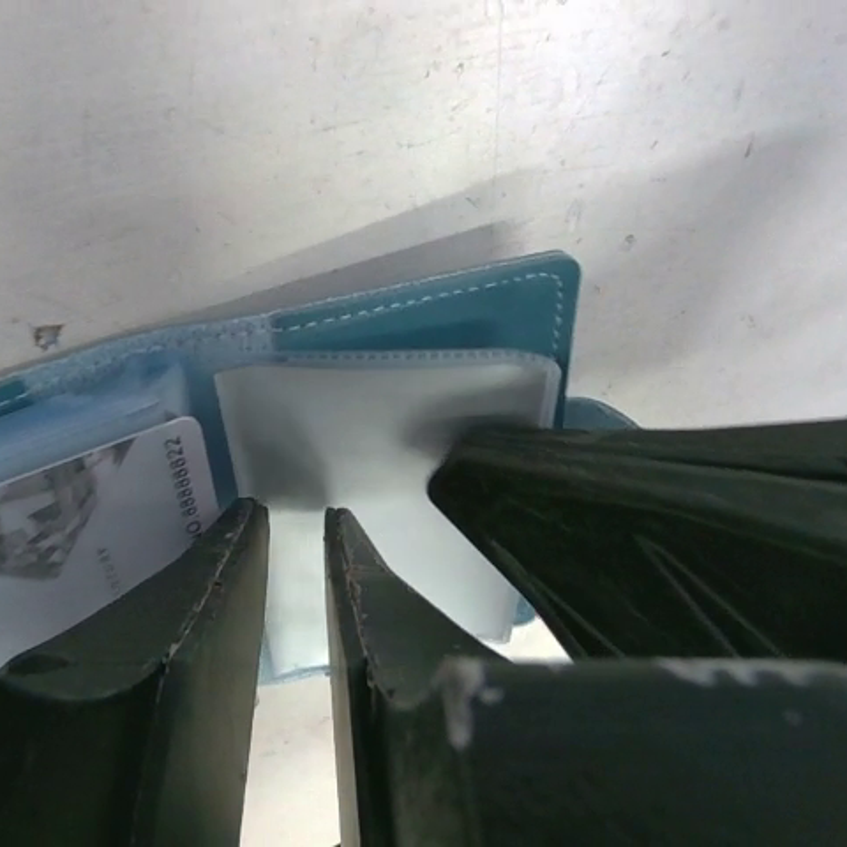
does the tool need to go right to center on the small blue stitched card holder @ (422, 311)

yes

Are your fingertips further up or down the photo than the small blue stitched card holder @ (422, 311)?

down

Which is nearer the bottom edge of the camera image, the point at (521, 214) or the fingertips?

the fingertips

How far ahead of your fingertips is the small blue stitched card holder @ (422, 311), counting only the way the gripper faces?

around 2.5 cm

